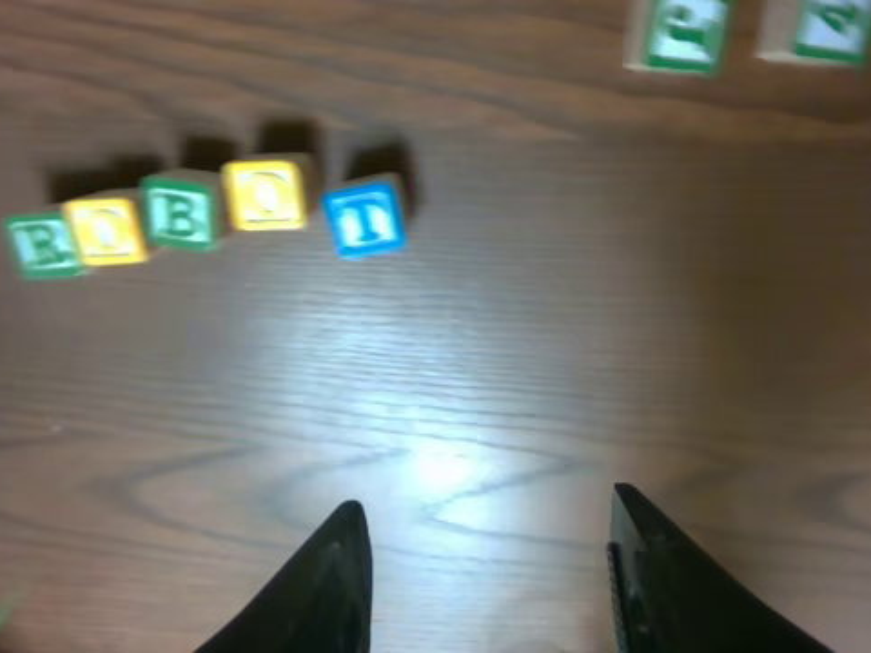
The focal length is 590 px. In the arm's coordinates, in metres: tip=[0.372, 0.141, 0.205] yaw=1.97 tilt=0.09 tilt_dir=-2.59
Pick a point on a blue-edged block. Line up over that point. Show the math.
Blue-edged block: pixel (362, 205)
Where the gripper would land: (479, 251)
Error right in the picture ≈ -0.052 m
Error up in the picture ≈ 0.028 m
Picture right, in the arm's axes = (cos(yaw), sin(yaw)) = (cos(1.97), sin(1.97)) = (-0.389, 0.921)
Picture up, in the arm's axes = (-sin(yaw), cos(yaw)) = (-0.921, -0.389)
Move = error right × picture right + error up × picture up = -0.052 × (-0.389, 0.921) + 0.028 × (-0.921, -0.389) = (-0.006, -0.059) m
Target = tip + move = (0.372, 0.141) + (-0.006, -0.059) = (0.366, 0.082) m
Length of the move = √((-0.006)² + (-0.059)²) = 0.059 m
Already lined up (within 0.02 m)? 0.059 ≥ 0.02, so no
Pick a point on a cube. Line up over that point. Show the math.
Cube: pixel (39, 233)
Where the gripper would land: (479, 251)
Error right in the picture ≈ -0.202 m
Error up in the picture ≈ 0.013 m
Picture right, in the arm's axes = (cos(yaw), sin(yaw)) = (cos(1.97), sin(1.97)) = (-0.389, 0.921)
Picture up, in the arm's axes = (-sin(yaw), cos(yaw)) = (-0.921, -0.389)
Move = error right × picture right + error up × picture up = -0.202 × (-0.389, 0.921) + 0.013 × (-0.921, -0.389) = (0.067, -0.191) m
Target = tip + move = (0.372, 0.141) + (0.067, -0.191) = (0.439, -0.050) m
Length of the move = √(0.067² + (-0.191)²) = 0.202 m
Already lined up (within 0.02 m)? 0.202 ≥ 0.02, so no
